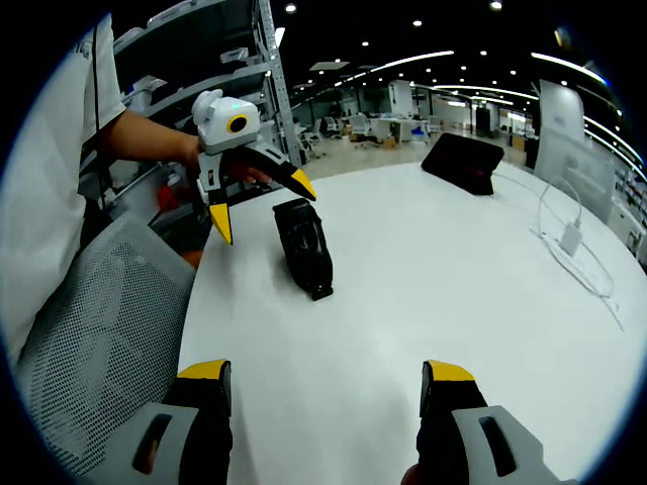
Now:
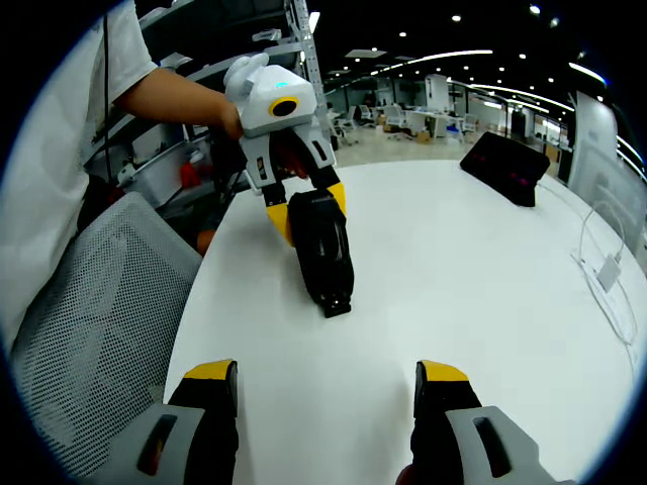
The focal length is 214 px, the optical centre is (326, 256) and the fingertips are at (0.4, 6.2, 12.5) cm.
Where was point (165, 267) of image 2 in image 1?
[163, 278]
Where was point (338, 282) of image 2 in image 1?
[320, 271]
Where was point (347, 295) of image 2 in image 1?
[329, 280]
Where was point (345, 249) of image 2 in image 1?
[323, 243]
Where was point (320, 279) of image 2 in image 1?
[305, 268]
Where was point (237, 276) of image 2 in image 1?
[230, 281]
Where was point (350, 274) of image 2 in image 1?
[329, 263]
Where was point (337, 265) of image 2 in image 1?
[319, 256]
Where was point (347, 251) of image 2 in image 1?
[324, 244]
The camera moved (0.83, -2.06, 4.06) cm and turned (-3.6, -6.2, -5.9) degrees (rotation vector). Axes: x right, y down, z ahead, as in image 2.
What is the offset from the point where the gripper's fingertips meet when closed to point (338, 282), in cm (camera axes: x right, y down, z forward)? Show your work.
In image 1: (320, 271)
Lens distortion: small
Without the rotation = (320, 271) rotated by (3.6, 6.2, 5.9) degrees = (342, 258)
Shift in y = 258 - 282 = -24 px
Pixels from centre = 258 - 256 = 2 px
Depth = (focal length × move down - pixels from centre × move ahead) / shift = (214 × (-2.06) - 2 × 4.06) / (-24) = (-440.84 - 8.12) / (-24) = -448.96 / (-24) = 18.7 cm
Right of the camera = (x - centre x) × depth / focal length = (338 - 326) × 18.7 / 214 = 1.0 cm
Down from the camera = (y - centre y) × depth / focal length = (282 - 256) × 18.7 / 214 = 2.3 cm
Offset = (right, down, depth) - fingertips = (1.0, 2.3, 18.7) - (0.4, 6.2, 12.5) = (0.6, -3.9, 6.2) cm
Would the fingertips close on that exact spot? no
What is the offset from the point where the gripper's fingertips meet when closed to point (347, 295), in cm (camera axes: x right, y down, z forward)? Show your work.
In image 1: (329, 280)
Lens distortion: small
Without the rotation = (329, 280) rotated by (3.6, 6.2, 5.9) degrees = (350, 268)
Shift in y = 268 - 295 = -27 px
Pixels from centre = 268 - 256 = 12 px
Depth = (focal length × move down - pixels from centre × move ahead) / shift = (214 × (-2.06) - 12 × 4.06) / (-27) = (-440.84 - 48.72) / (-27) = -489.56 / (-27) = 18.1 cm
Right of the camera = (x - centre x) × depth / focal length = (347 - 326) × 18.1 / 214 = 1.8 cm
Down from the camera = (y - centre y) × depth / focal length = (295 - 256) × 18.1 / 214 = 3.3 cm
Offset = (right, down, depth) - fingertips = (1.8, 3.3, 18.1) - (0.4, 6.2, 12.5) = (1.4, -2.9, 5.6) cm
Would the fingertips close on that exact spot? no
